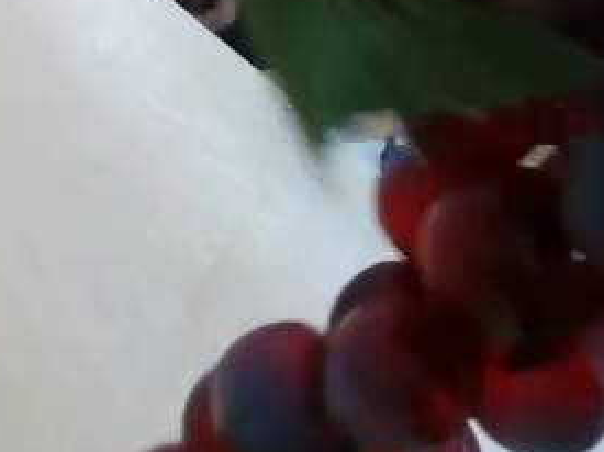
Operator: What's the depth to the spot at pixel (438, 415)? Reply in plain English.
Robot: Relative to the camera, the spot at pixel (438, 415) sits at a depth of 15.6 centimeters.
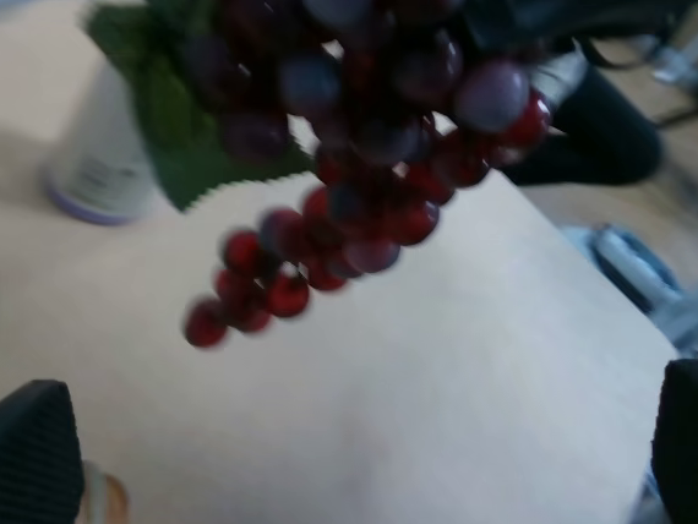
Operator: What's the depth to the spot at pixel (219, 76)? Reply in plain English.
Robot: Relative to the camera, the spot at pixel (219, 76) sits at a depth of 19.4 centimeters.
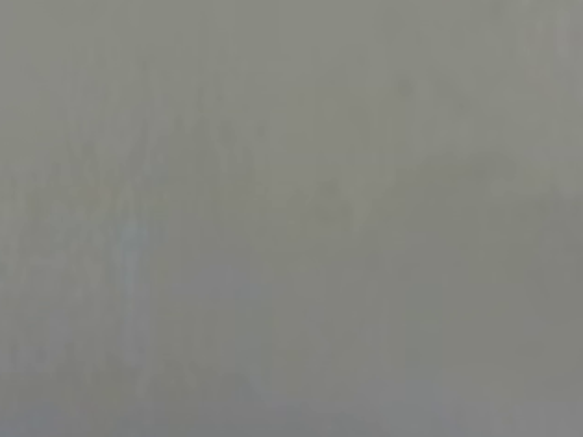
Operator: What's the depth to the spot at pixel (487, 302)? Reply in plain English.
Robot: Relative to the camera, the spot at pixel (487, 302) sits at a depth of 39.3 centimeters.
